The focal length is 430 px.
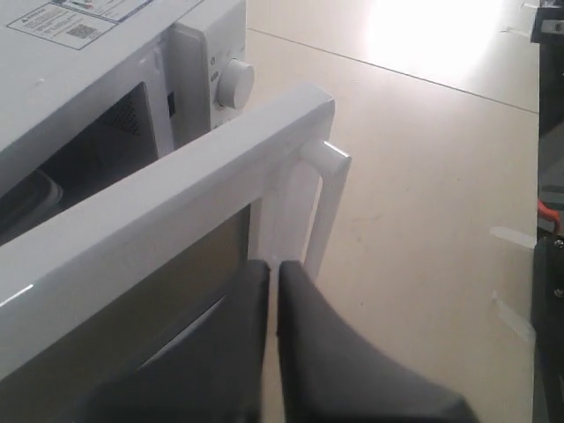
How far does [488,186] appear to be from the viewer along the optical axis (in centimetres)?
61.4

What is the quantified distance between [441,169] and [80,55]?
1.636 ft

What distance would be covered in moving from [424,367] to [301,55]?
56.1 centimetres

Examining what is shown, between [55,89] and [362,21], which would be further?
[362,21]

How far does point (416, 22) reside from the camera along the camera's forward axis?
3.002 feet

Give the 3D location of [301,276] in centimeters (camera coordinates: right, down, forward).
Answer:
(0.5, 2.0, 10.5)

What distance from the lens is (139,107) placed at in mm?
360

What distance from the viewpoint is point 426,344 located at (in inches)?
17.82

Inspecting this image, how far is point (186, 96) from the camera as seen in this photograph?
1.265ft

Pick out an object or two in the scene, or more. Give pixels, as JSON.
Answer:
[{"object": "handle", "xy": [321, 206]}]

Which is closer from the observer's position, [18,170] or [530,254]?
[18,170]

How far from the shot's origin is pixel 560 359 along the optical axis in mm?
444

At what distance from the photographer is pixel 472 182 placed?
616mm

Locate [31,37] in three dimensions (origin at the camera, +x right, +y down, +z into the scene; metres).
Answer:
(-0.173, -0.108, 0.305)

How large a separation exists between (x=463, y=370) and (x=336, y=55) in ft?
1.874

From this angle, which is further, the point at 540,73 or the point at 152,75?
the point at 540,73

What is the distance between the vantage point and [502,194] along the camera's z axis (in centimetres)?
60.6

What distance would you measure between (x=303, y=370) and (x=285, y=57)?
76.5 cm
